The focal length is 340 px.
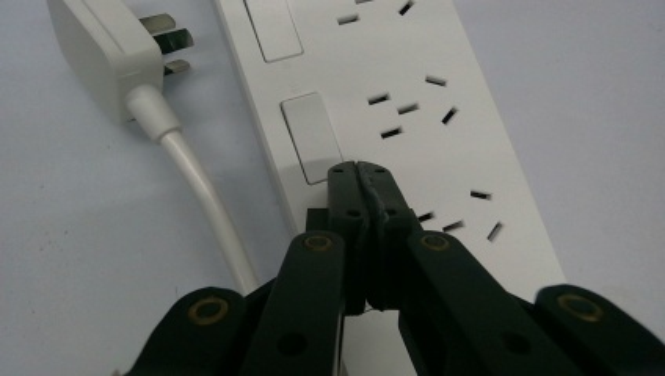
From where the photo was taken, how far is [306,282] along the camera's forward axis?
61 millimetres

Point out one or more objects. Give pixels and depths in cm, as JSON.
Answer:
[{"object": "white power strip", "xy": [406, 71], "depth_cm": 12.3}, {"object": "rocker switch", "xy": [311, 133], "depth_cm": 11.3}]

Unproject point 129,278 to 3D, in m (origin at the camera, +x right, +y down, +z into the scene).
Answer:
(-0.073, 0.032, 0.121)

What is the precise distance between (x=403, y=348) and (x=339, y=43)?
4.04 inches

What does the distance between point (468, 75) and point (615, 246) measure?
107 millimetres

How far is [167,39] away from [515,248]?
14.2 centimetres

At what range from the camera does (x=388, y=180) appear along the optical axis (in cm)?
8.9

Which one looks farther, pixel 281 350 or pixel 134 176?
pixel 134 176

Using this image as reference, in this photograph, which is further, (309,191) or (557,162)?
(557,162)

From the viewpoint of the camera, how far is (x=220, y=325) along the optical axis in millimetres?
55

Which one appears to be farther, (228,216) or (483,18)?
(483,18)

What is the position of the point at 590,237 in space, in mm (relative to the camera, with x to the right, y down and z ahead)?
(116, 22, 152)

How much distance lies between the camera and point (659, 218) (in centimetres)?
15.9

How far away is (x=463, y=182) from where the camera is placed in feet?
0.393

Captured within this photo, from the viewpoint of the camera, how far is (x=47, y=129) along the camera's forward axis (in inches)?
4.88

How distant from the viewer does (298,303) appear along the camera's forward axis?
57 millimetres

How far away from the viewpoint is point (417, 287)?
6.9 cm

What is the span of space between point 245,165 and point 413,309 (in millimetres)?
87
